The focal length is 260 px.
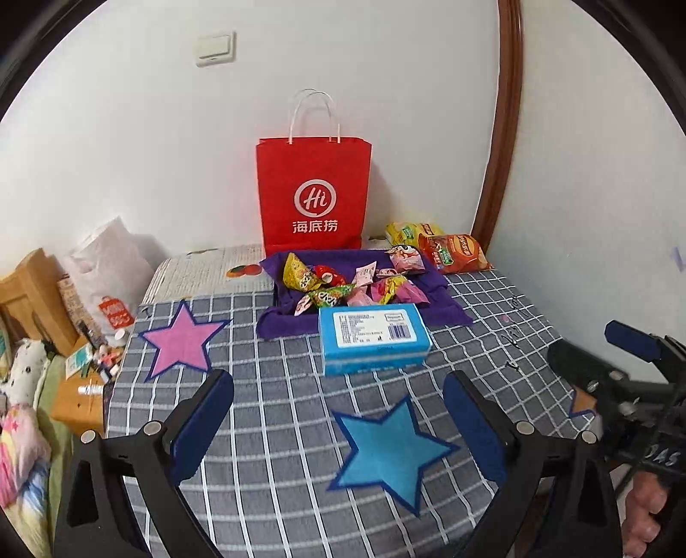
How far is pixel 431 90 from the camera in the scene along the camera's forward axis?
1.613 ft

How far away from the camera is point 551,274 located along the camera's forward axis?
562 mm

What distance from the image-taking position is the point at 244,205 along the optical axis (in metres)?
0.587

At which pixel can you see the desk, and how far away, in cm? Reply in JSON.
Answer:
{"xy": [266, 429], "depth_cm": 29.5}

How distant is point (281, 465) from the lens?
10.20 inches

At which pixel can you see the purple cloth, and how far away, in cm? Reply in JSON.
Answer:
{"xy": [446, 307], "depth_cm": 44.6}

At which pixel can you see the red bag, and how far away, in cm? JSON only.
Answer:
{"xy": [313, 193], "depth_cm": 49.4}

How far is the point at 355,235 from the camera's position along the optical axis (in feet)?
1.916

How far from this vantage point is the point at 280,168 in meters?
0.444

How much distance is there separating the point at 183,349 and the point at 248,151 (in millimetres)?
440

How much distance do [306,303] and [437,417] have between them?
10.51 inches

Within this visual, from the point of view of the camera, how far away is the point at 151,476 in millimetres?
45

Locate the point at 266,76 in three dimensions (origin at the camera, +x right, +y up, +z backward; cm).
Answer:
(-15.5, 47.9, -40.2)

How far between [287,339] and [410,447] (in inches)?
9.83

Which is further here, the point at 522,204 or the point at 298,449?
the point at 522,204

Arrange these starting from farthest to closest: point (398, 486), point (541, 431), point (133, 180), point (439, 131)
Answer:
point (439, 131) → point (133, 180) → point (541, 431) → point (398, 486)

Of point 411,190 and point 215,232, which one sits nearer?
point 215,232

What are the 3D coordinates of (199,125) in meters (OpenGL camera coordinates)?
(-0.306, 0.381, -0.431)

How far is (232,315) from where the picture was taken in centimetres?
44.8

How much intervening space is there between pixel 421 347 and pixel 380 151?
49.5 cm

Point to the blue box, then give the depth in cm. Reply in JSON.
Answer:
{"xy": [374, 339], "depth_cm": 35.5}
